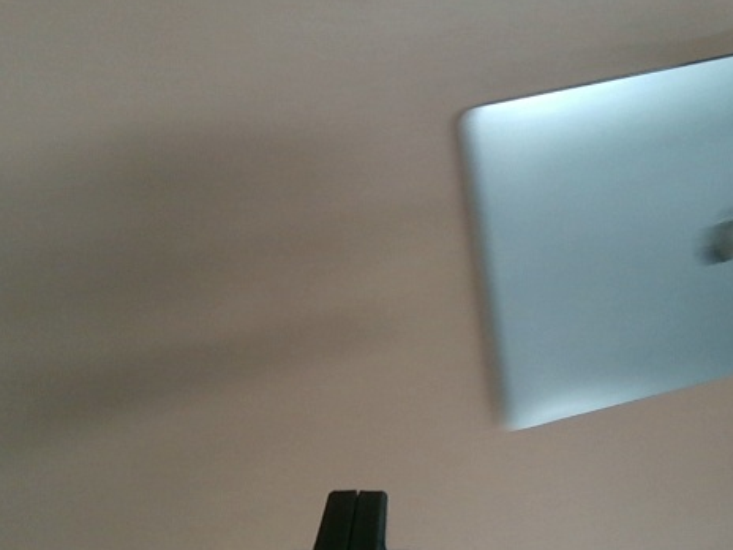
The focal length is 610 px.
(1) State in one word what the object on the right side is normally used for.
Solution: Computing
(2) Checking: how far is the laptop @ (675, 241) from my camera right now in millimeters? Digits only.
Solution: 379
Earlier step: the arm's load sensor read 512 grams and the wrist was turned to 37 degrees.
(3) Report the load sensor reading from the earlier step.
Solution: 512 grams
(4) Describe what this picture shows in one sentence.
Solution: A closed silver laptop lies partly in view on a plain tan surface, with the black tips of a gripper at the bottom edge.
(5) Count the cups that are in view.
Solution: There are no cups in view.
